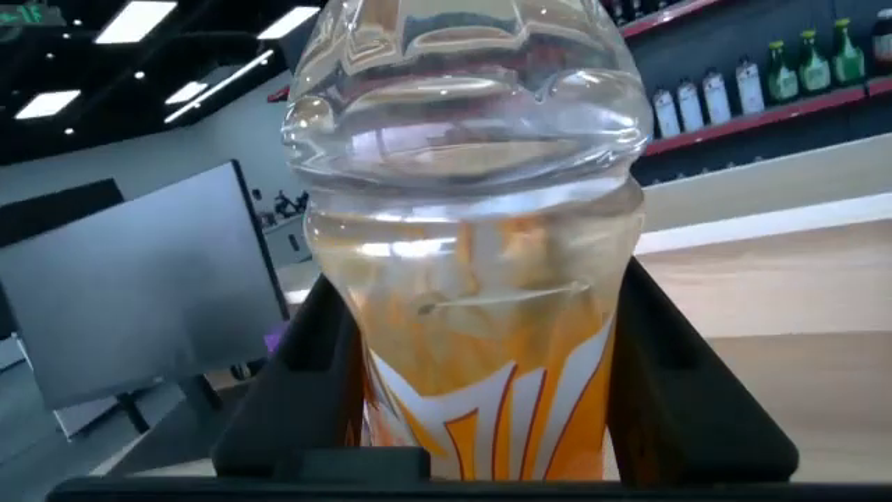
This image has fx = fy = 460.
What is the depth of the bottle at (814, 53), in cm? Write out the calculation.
Real size ≈ 19.8 cm
Edge pixels: (814, 31), (814, 94)
Size in pixels = 94 − 31 = 63 px
Depth = focal length × real size / size in pixels = 460 × 19.8 / 63 = 144.6 cm
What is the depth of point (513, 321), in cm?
7.8
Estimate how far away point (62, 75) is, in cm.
333.3
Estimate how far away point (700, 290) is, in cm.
48.7
